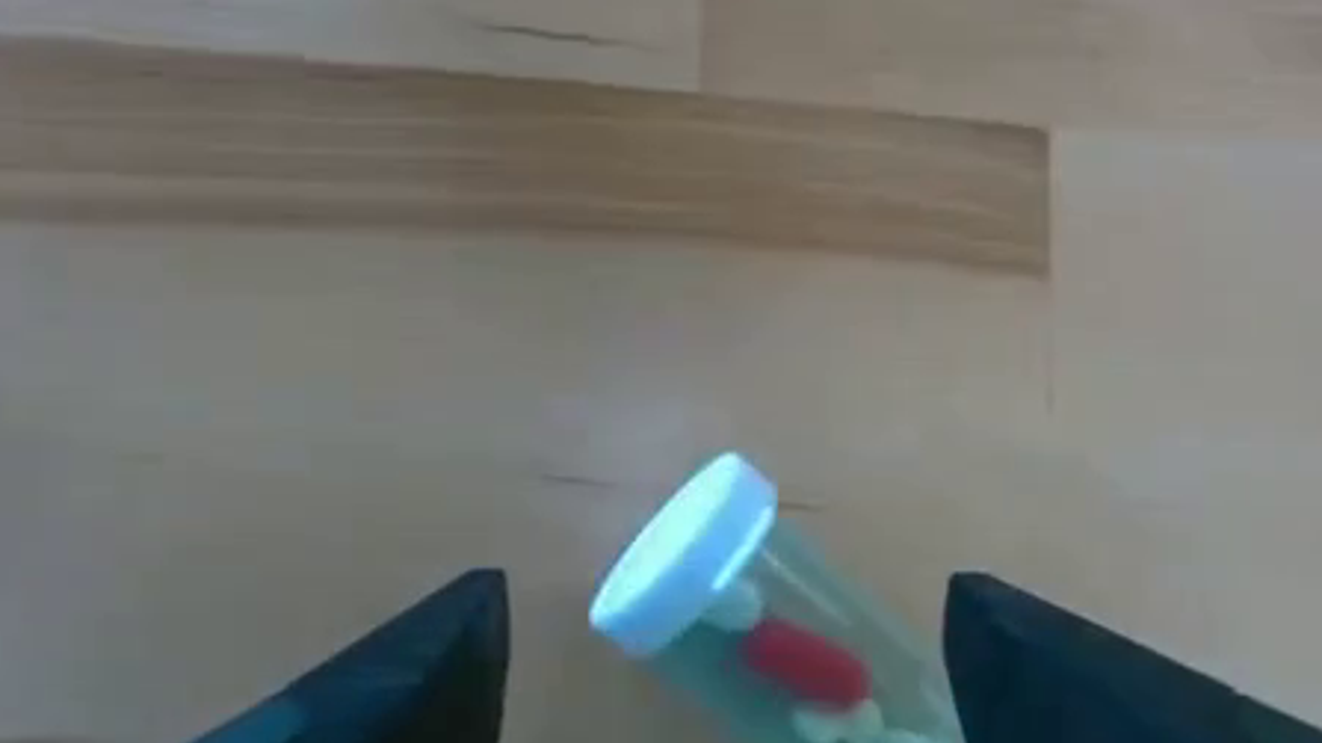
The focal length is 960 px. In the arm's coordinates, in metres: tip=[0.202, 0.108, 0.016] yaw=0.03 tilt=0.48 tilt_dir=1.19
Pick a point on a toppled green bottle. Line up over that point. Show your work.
Toppled green bottle: at (814, 688)
Where the gripper would land: (725, 608)
Gap right in the image ≈ 0.015 m
Gap up in the image ≈ -0.011 m
Image right, in the arm's axes = (cos(yaw), sin(yaw)) = (cos(0.03), sin(0.03)) = (1.000, 0.030)
Image up, in the arm's axes = (-sin(yaw), cos(yaw)) = (-0.030, 1.000)
Move = gap right × image right + gap up × image up = 0.015 × (1.000, 0.030) + (-0.011) × (-0.030, 1.000) = (0.015, -0.011) m
New position = tip + move = (0.202, 0.108) + (0.015, -0.011) = (0.217, 0.097) m
Distance to move = √(0.015² + (-0.011)²) = 0.019 m
Already lined up (within 0.02 m)? 0.019 < 0.02, so yes
